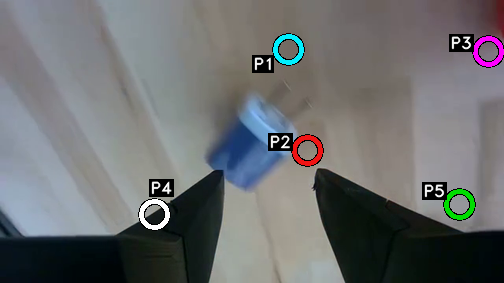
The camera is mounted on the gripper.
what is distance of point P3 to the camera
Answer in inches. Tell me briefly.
Somewhere near 4.5 in.

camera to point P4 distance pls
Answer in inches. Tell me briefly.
About 2.7 in.

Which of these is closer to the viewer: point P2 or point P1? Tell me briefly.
Point P1, by the look of it.

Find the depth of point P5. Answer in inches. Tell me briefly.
Depth: 5.8 in.

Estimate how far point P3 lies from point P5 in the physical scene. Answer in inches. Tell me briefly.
Straight line: 3.4 in.

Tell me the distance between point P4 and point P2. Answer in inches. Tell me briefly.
approx 3.8 in

